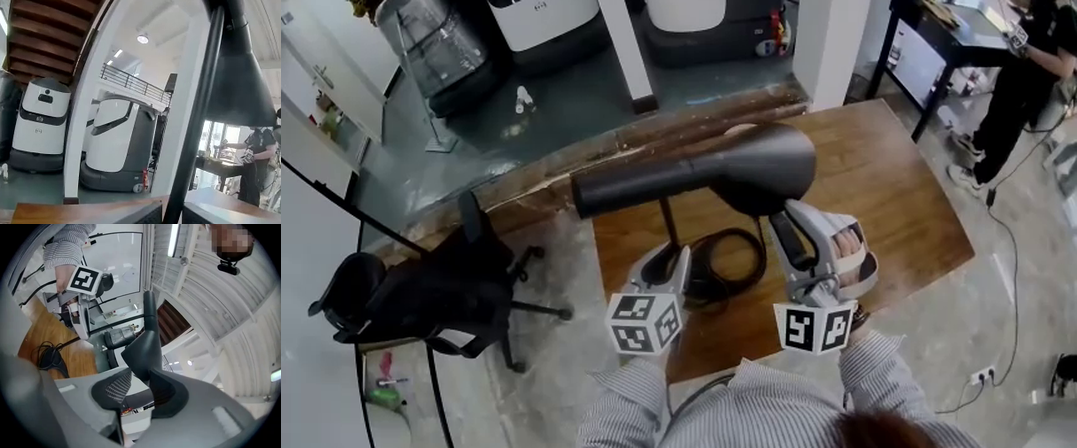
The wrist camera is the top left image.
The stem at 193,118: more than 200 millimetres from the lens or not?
nope
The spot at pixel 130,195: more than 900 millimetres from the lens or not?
yep
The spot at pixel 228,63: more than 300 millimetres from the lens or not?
nope
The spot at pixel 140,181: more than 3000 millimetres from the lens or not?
nope
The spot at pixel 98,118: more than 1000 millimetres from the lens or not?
yep
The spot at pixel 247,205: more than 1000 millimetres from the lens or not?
nope
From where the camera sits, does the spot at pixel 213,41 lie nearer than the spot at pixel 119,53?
yep
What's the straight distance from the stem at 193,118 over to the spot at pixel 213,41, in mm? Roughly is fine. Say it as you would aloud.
seventy-four millimetres
